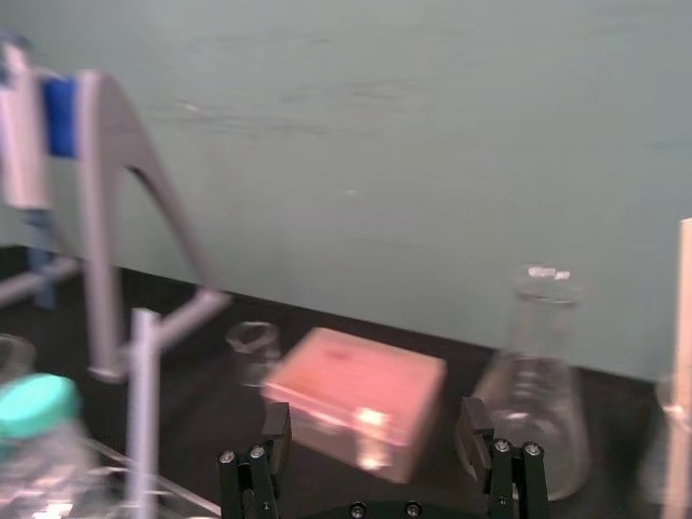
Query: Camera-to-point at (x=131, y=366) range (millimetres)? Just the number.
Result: 415
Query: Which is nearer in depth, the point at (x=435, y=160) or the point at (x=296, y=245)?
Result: point at (x=435, y=160)
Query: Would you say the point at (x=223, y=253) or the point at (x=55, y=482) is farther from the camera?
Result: point at (x=223, y=253)
